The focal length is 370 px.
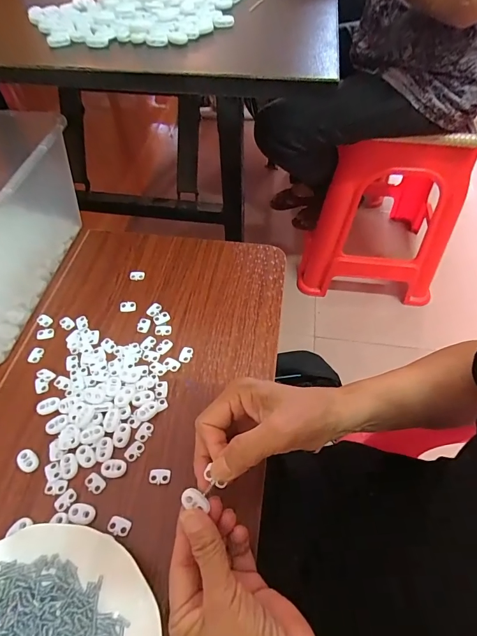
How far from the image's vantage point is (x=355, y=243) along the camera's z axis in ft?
4.527

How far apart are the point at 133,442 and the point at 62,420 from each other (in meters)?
0.077

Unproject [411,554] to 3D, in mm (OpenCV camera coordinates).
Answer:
(159, 216, 335)

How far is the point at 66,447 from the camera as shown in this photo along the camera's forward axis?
1.123ft

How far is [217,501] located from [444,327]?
2731mm

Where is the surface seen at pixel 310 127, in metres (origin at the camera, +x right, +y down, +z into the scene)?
(0.145, -0.385, 0.738)

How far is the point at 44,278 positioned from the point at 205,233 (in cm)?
27.0

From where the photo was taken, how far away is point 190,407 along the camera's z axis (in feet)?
1.231

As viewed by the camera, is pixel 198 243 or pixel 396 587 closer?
pixel 396 587

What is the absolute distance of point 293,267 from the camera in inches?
46.15

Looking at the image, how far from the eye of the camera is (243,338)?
0.421 meters

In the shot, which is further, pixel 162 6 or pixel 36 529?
pixel 162 6

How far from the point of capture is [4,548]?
28.7 centimetres

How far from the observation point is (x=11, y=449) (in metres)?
0.349

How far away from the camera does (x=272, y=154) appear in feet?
2.586

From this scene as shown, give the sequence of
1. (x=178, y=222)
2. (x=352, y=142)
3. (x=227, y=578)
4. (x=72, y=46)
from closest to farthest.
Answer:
(x=227, y=578), (x=72, y=46), (x=178, y=222), (x=352, y=142)

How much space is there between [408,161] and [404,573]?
77.4cm

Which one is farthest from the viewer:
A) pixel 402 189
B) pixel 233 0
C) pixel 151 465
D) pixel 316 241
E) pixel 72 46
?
pixel 402 189

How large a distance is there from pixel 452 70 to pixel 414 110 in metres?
0.079

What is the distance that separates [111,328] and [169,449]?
161 millimetres

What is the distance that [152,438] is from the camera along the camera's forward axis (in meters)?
0.356

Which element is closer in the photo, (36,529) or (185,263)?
(36,529)

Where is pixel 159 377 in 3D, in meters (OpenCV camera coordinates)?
(-0.084, 0.064, 0.391)
